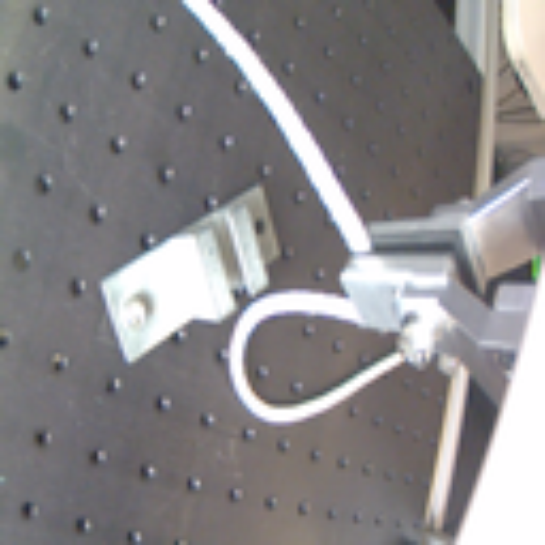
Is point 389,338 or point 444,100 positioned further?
point 444,100

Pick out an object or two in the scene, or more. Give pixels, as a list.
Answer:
- cable (300, 151)

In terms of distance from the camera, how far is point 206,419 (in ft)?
0.690

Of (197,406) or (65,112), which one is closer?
(65,112)

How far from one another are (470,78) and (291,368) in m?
0.276

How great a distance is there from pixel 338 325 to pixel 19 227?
177mm

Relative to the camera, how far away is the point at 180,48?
0.658 ft

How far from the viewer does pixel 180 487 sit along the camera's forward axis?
19.9 centimetres

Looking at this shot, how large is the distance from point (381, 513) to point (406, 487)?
30mm

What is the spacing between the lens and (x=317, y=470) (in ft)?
0.822

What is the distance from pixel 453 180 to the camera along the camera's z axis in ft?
1.123

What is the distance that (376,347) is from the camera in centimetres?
28.1

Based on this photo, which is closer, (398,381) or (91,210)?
(91,210)

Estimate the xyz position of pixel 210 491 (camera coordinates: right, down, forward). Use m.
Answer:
(-0.028, 0.081, 0.209)

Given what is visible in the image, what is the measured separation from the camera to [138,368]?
188 mm

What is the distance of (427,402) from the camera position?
31.8 centimetres

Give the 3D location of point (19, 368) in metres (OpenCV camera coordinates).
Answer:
(-0.099, 0.029, 0.158)

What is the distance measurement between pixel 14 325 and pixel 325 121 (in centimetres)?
18.5
